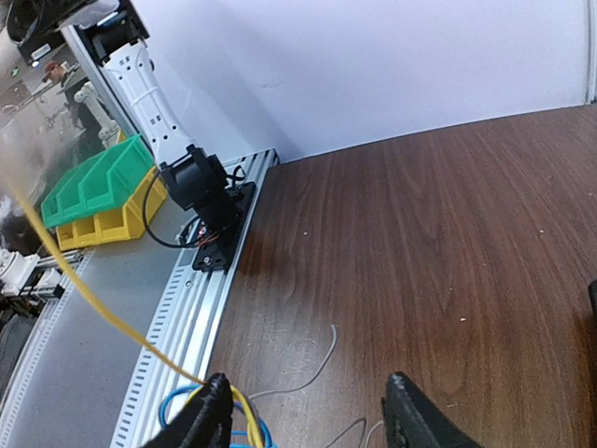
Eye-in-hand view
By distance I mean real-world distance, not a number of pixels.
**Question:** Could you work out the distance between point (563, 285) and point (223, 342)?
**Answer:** Looks like 40 centimeters.

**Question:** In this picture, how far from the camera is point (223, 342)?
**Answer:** Around 37 centimeters.

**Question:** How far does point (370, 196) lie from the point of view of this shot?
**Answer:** The depth is 46 centimeters.

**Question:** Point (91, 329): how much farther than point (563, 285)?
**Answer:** 21 centimeters farther.

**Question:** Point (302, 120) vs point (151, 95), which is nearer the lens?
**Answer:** It looks like point (151, 95) is nearer.

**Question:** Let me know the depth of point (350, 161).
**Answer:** 54 centimeters, roughly.

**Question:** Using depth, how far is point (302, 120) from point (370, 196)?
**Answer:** Roughly 25 centimeters in a straight line.

